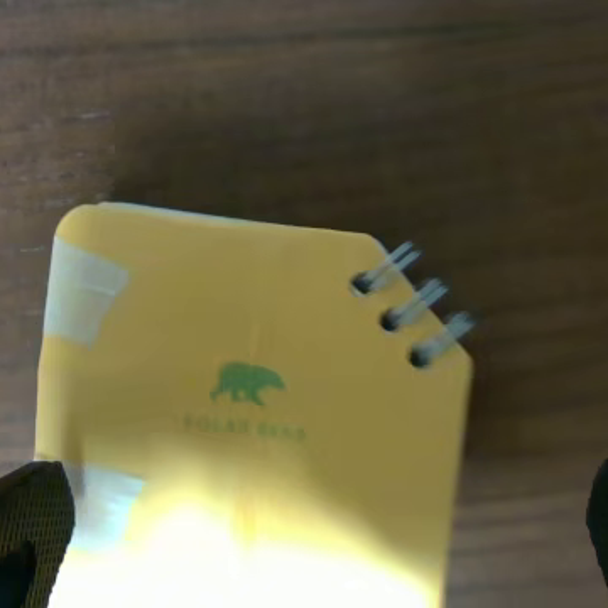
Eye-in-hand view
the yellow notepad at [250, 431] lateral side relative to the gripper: left
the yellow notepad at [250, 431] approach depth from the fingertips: 0.006 metres
